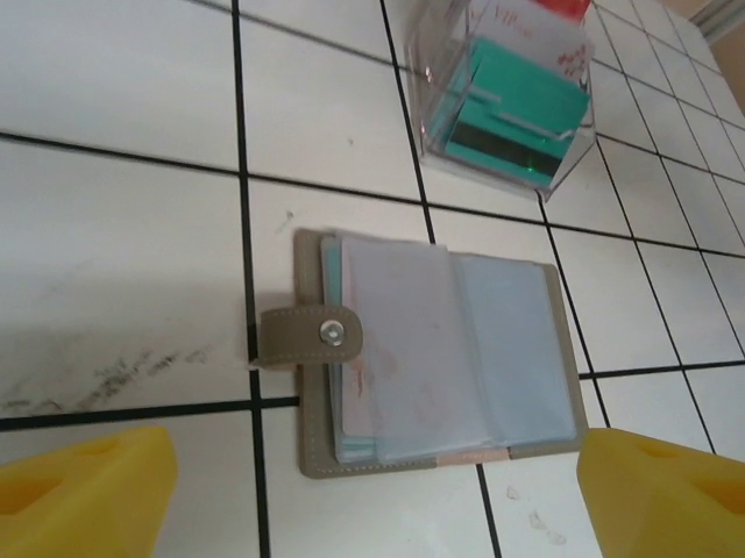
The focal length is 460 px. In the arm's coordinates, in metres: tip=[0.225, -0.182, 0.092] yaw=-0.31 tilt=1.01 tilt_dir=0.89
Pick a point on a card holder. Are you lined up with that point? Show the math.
Card holder: at (293, 340)
Where the gripper would land, going straight down: (251, 470)
Offset right in the picture: about 0.005 m
Offset up in the picture: about 0.044 m
Picture right, in the arm's axes = (cos(yaw), sin(yaw)) = (cos(-0.31), sin(-0.31)) = (0.952, -0.305)
Picture up, in the arm's axes = (-sin(yaw), cos(yaw)) = (0.305, 0.952)
Move = offset right * picture right + offset up * picture up = 0.005 * (0.952, -0.305) + 0.044 * (0.305, 0.952) = (0.018, 0.040) m
Goal = tip + move = (0.225, -0.182) + (0.018, 0.040) = (0.243, -0.142) m
Distance to move = sqrt(0.018^2 + 0.040^2) = 0.044 m
Lined up (within 0.02 m)? 0.044 >= 0.02, so no
